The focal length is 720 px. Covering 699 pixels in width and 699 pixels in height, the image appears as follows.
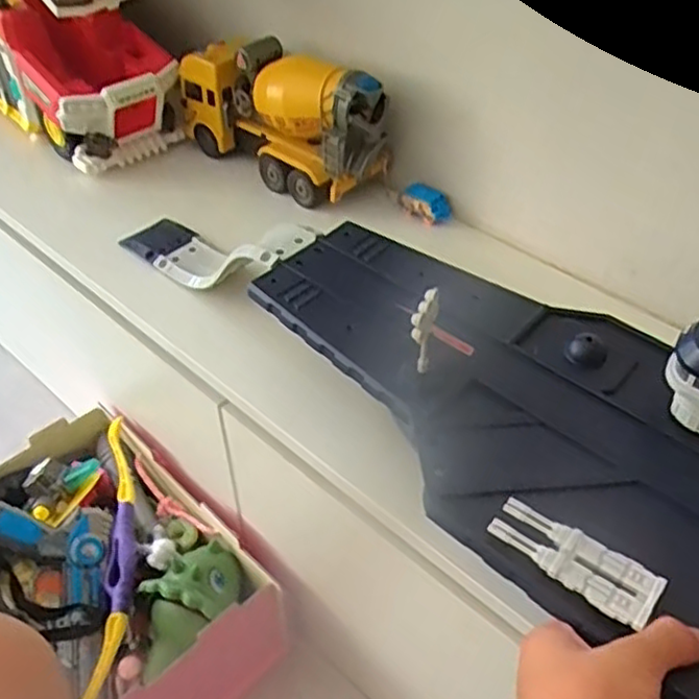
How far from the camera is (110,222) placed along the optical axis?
0.86 m

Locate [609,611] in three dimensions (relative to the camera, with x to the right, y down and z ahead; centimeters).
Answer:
(13.0, 13.1, 36.0)

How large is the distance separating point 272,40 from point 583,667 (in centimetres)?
68.2

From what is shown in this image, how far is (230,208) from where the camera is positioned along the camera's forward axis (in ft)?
2.93

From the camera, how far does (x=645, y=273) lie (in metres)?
0.66

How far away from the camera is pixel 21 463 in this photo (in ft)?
2.64

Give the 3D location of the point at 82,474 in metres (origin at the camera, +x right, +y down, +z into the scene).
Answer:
(-0.293, 0.137, 0.794)

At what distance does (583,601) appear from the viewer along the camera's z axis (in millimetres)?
367

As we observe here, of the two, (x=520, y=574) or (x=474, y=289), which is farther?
(x=474, y=289)

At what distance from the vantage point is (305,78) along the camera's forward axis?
2.289 feet

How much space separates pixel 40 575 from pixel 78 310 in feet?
1.60

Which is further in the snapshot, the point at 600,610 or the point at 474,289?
the point at 474,289

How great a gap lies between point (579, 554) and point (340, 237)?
1.044ft

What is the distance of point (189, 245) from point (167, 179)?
17.8 centimetres

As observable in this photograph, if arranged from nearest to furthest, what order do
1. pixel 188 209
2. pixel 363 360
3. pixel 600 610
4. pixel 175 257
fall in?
1. pixel 600 610
2. pixel 363 360
3. pixel 175 257
4. pixel 188 209

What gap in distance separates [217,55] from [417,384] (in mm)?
494

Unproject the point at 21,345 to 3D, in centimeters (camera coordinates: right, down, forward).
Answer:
(-50.8, -0.6, 111.8)

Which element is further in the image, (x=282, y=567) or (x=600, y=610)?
(x=282, y=567)

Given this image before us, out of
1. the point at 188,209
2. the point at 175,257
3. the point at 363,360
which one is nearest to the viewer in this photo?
the point at 363,360

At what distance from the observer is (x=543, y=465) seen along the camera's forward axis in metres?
0.43

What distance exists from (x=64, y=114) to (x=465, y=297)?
0.48 m

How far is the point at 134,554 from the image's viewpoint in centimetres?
74.6

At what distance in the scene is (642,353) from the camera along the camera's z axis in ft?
1.64
